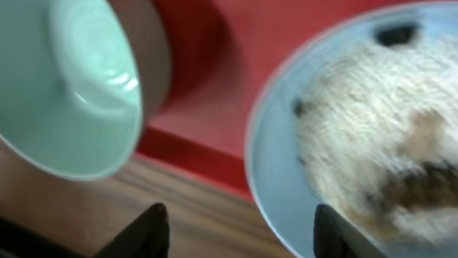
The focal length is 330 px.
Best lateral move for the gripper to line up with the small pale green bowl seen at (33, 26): left.
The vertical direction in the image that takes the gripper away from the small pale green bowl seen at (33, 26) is down.
